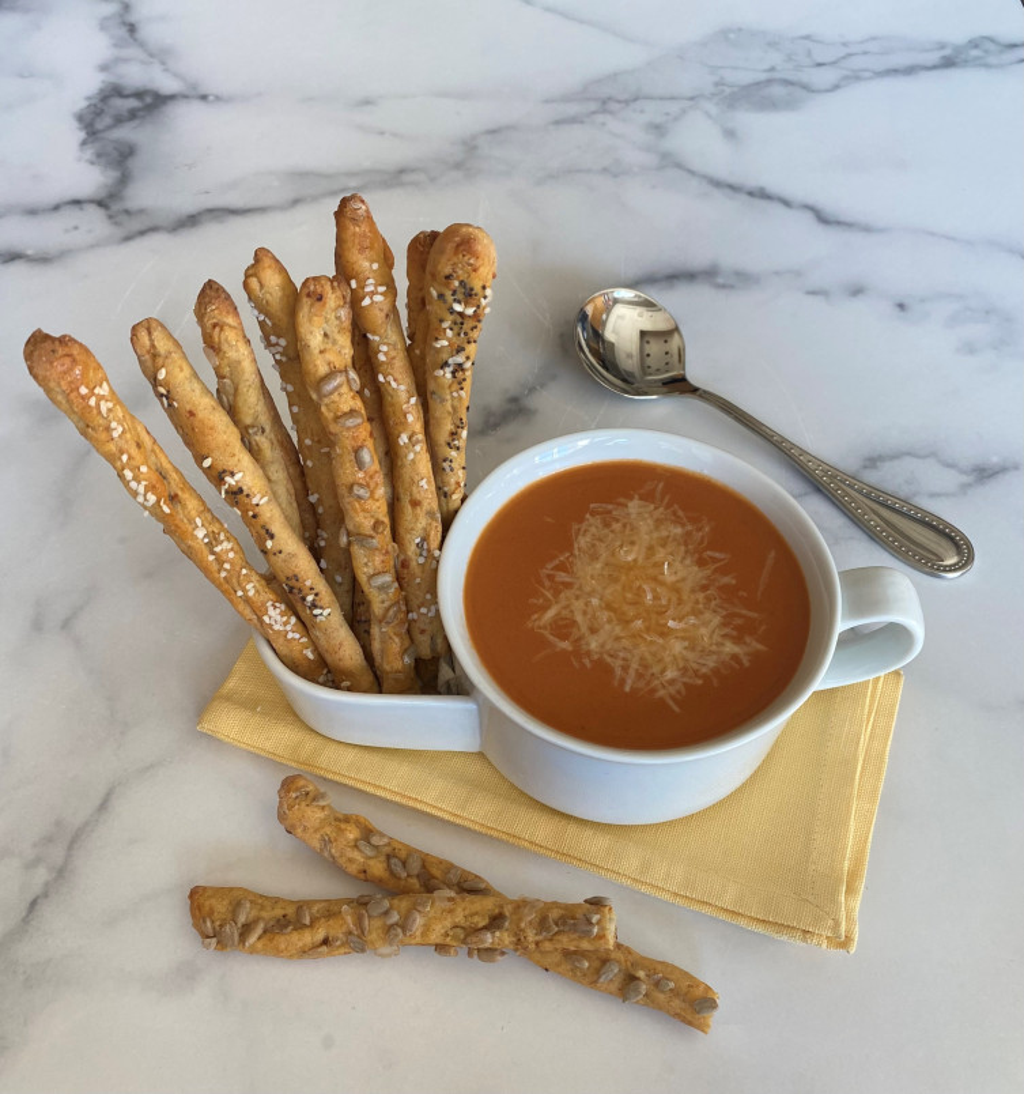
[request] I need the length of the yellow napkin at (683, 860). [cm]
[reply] 21.7 cm
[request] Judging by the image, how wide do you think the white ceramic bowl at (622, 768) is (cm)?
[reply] 12.2 cm
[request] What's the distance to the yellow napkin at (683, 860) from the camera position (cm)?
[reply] 53.5 cm
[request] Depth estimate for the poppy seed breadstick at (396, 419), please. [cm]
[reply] 51.8 cm
